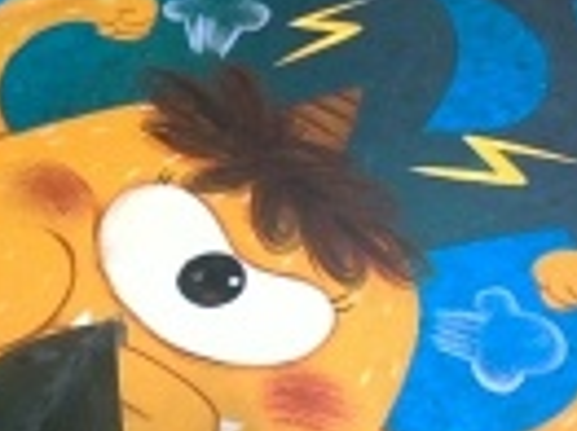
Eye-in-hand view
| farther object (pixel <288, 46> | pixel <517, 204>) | pixel <288, 46> |
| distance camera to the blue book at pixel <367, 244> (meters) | 0.125 |
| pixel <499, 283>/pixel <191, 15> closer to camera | pixel <499, 283> |
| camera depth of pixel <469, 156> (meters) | 0.133 |
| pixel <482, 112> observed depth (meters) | 0.138 |
